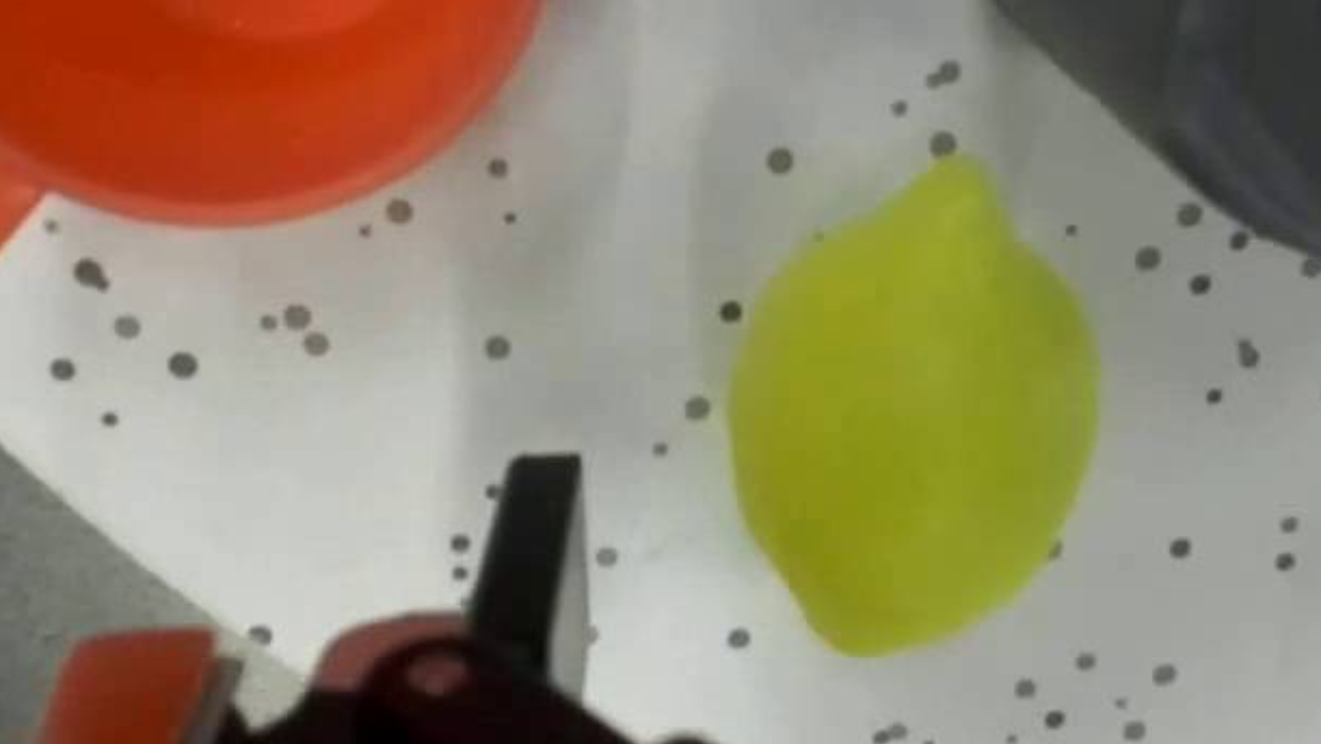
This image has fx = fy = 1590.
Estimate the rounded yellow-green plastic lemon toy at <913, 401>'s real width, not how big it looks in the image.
Maybe 4.7 centimeters.
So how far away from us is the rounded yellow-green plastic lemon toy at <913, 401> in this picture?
Approximately 18.2 centimeters.
